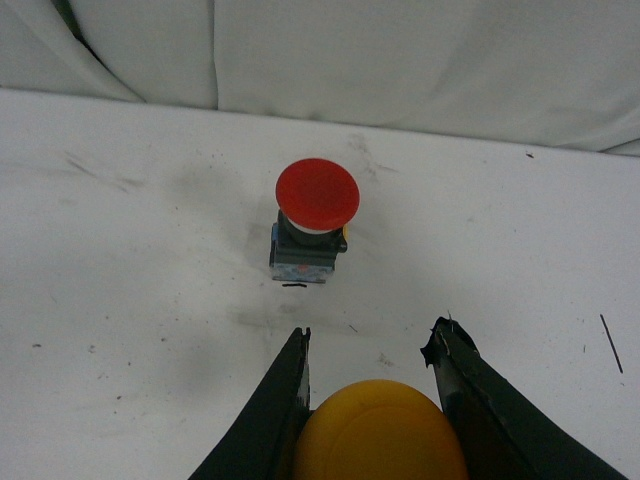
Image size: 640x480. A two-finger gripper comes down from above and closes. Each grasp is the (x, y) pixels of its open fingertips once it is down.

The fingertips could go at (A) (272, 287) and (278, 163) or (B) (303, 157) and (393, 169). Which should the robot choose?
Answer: A

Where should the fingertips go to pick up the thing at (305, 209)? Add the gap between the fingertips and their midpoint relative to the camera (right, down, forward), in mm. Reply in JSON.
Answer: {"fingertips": [[253, 205], [365, 239]], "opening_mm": 60, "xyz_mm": [-6, -11, 206]}

